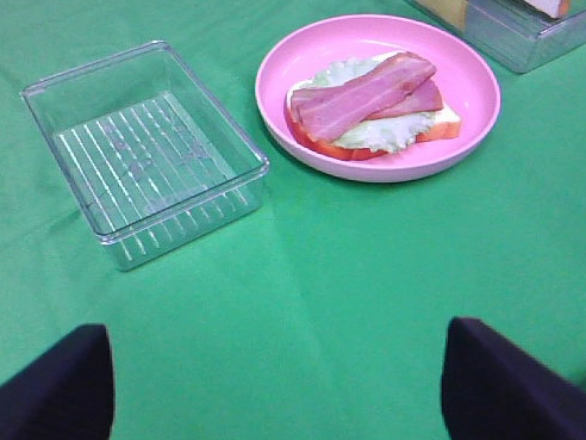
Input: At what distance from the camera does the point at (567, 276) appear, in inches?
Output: roughly 16.9 in
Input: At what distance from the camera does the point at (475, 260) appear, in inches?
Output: roughly 17.2 in
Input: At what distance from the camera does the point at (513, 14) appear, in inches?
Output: roughly 25.2 in
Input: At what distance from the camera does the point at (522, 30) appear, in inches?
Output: roughly 21.6 in
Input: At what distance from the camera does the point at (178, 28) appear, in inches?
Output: roughly 24.8 in
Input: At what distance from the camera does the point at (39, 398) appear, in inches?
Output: roughly 3.4 in
